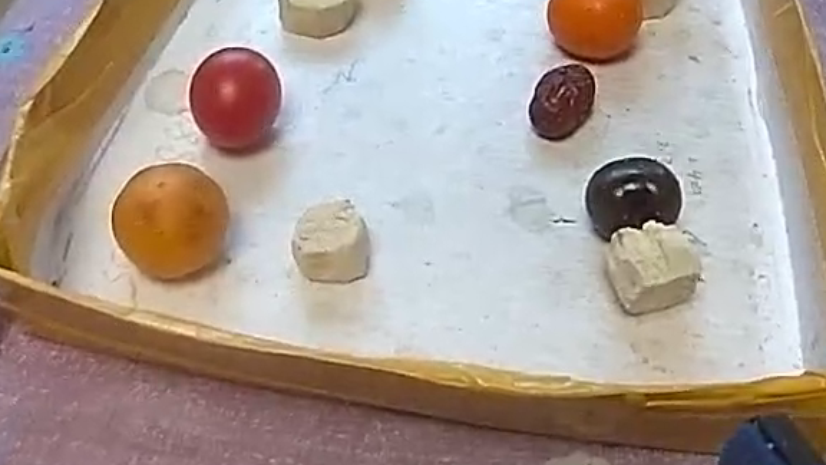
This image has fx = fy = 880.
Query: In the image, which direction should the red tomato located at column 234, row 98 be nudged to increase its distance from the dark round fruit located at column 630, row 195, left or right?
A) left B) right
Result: A
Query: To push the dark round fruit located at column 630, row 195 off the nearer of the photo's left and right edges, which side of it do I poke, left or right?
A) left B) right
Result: A
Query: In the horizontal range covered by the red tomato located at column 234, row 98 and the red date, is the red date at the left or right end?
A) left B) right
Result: B
